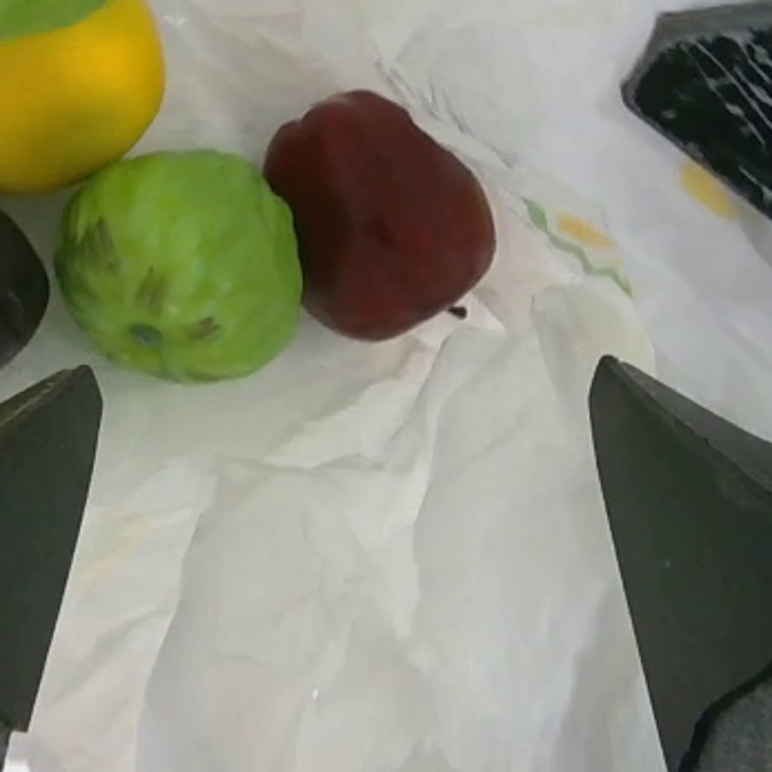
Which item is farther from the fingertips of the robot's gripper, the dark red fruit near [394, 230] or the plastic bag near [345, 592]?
the plastic bag

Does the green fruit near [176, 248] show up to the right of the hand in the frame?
no

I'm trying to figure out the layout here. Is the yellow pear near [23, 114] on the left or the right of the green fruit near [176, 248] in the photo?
left

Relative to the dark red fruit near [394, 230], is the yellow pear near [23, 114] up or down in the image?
up

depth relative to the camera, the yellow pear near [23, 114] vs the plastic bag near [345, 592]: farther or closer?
closer

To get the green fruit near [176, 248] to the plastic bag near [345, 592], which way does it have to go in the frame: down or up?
down

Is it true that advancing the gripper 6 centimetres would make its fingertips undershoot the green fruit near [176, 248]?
yes

